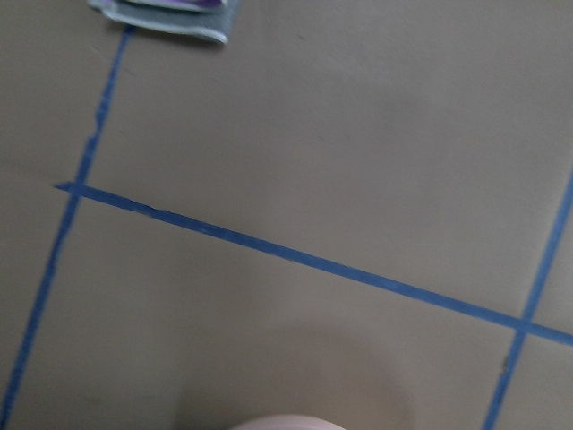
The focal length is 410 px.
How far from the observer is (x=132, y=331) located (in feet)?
1.172

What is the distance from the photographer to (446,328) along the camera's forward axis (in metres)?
0.359

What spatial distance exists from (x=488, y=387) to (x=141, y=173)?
1.157 feet

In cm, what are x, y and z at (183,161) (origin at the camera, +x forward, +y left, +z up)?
(35.3, 8.9, 4.4)

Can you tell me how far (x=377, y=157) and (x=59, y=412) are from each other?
353mm

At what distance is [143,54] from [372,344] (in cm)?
31.6

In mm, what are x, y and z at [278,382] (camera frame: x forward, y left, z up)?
(359, 8, -147)

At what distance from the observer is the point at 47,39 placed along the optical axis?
13.76 inches

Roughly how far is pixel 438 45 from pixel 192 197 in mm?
246

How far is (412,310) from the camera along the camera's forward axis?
1.176 feet

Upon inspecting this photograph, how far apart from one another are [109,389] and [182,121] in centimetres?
24.0

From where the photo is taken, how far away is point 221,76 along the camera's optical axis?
0.351 metres

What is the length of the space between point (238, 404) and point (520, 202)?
0.985ft

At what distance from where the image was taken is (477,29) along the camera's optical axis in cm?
35.2

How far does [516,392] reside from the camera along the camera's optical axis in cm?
36.1

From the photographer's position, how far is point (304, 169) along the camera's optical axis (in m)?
0.355

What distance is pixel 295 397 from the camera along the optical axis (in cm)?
35.9

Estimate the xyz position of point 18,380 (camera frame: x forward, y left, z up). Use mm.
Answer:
(357, 233, -144)
